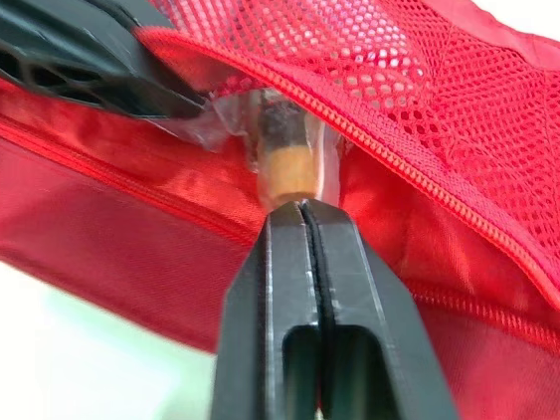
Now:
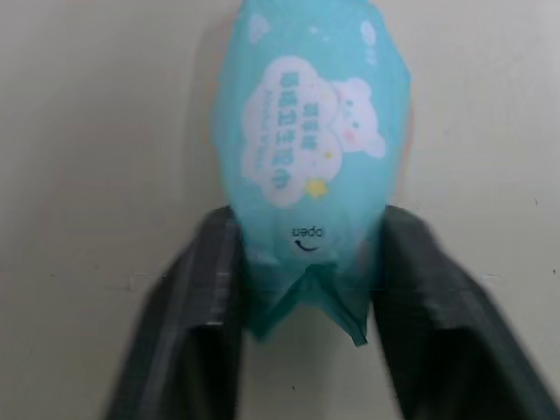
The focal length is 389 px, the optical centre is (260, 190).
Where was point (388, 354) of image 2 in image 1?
on the gripper
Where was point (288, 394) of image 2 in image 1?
out of view
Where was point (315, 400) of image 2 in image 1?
out of view
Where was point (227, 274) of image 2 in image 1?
on the gripper
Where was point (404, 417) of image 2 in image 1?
on the gripper
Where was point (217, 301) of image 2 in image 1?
on the gripper
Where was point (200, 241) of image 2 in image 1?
on the gripper
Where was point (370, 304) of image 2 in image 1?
on the gripper
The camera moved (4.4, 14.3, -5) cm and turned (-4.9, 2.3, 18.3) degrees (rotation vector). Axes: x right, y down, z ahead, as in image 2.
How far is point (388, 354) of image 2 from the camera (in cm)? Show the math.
Same point in image 1: it moves with the camera, so can't triangulate
Estimated depth ~ 7.4 cm
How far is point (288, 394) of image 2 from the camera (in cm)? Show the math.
Same point in image 1: out of view, so can't triangulate
Estimated depth ~ 8.0 cm
